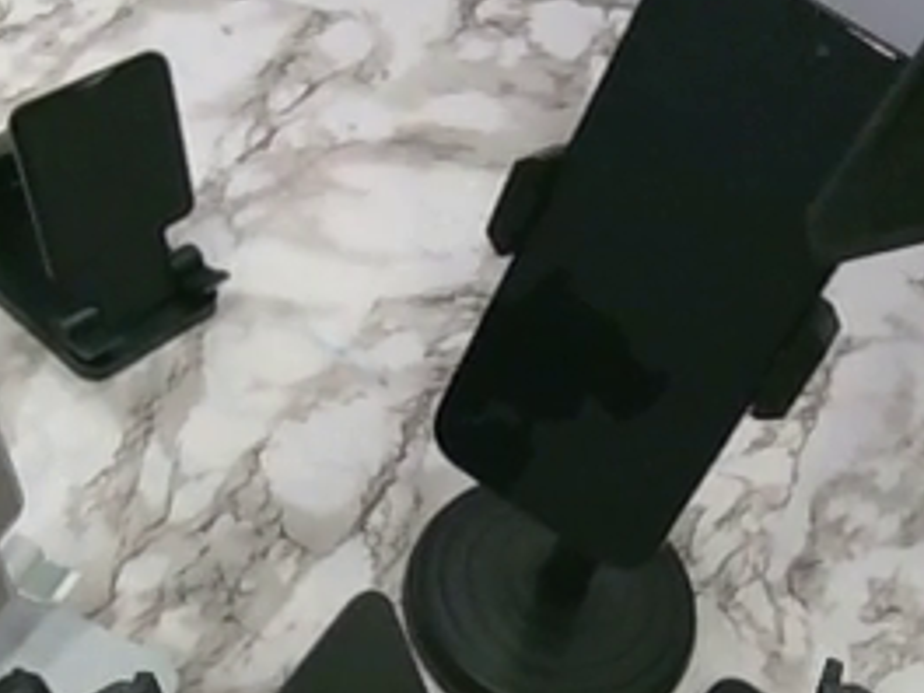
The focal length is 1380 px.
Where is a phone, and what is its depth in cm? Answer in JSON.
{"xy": [649, 250], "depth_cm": 33.6}
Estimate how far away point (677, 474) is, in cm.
35.7
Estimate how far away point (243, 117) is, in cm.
63.9
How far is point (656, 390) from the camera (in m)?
0.350
